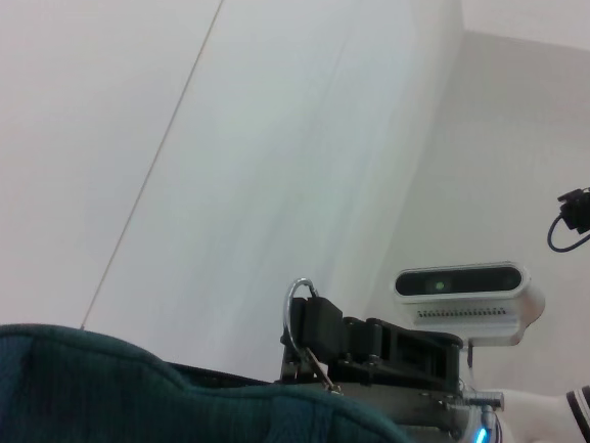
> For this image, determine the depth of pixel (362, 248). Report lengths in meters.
1.393
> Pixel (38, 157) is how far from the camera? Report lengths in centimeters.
52.4
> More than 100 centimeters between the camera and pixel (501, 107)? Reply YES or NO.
YES
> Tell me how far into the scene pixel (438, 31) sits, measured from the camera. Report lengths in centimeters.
139.5
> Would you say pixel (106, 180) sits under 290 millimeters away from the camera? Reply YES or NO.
NO
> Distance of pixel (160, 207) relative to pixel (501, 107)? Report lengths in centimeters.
114.3
